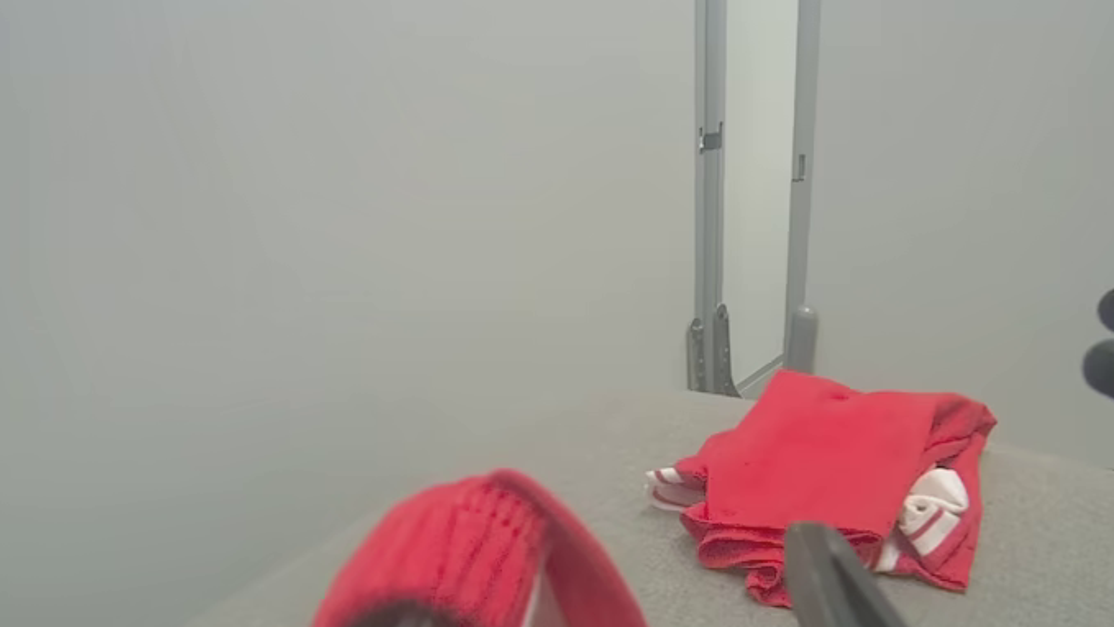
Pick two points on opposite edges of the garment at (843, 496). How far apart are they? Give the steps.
True size ≈ 16.7 cm
Edge pixels: (659, 470), (980, 516)
Apparent size = √((980 - 659)² + (516 - 470)²) = 324 px
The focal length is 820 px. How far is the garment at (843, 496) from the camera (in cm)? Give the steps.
Distance = focal length × true size / apparent size = 820 × 16.7 / 324 = 42.3 cm
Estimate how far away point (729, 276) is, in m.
1.322
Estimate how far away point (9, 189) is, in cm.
51.9
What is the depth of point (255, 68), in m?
0.630
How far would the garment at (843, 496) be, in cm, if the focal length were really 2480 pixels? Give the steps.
Distance = focal length × true size / apparent size = 2480 × 16.7 / 324 = 127.8 cm
